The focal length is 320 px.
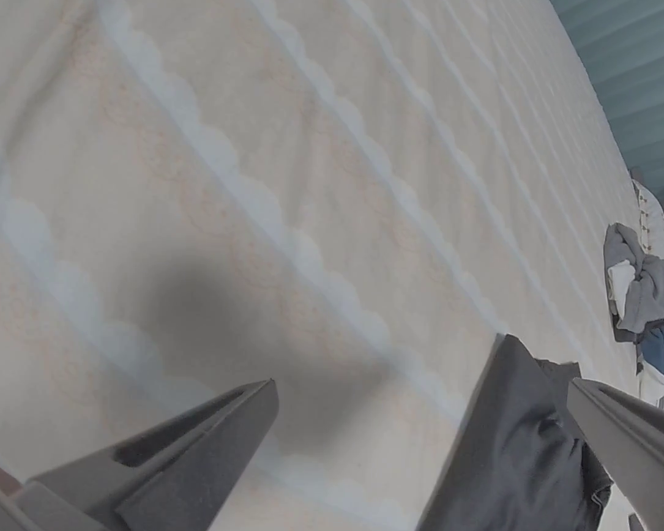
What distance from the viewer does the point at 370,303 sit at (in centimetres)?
16.4

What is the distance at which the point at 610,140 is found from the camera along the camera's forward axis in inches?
30.06

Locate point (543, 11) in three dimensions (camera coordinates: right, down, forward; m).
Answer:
(0.516, -0.673, 0.547)

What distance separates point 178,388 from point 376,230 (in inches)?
4.71

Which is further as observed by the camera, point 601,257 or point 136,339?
point 601,257

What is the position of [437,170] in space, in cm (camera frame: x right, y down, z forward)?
(7.2, -6.6, 20.7)

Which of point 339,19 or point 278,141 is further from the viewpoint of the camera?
point 339,19

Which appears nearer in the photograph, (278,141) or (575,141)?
(278,141)

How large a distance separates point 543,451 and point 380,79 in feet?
0.98

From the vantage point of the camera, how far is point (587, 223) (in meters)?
0.40

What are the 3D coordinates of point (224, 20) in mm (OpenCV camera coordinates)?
(-62, -120, 135)

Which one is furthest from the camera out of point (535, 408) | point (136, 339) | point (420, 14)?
point (420, 14)

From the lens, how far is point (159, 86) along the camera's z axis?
4.65 inches

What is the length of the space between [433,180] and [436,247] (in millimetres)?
47

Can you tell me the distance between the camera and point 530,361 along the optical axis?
0.673ft

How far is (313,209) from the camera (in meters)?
0.15

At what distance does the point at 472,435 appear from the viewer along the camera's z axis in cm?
17.5

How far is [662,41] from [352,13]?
153.4 centimetres

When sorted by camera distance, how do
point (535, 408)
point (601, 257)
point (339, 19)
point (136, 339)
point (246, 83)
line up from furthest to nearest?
point (601, 257) → point (535, 408) → point (339, 19) → point (246, 83) → point (136, 339)

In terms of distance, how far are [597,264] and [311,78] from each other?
20.47 inches

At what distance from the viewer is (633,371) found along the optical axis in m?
0.50

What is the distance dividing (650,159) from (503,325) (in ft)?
5.59

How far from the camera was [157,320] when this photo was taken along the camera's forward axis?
112 mm
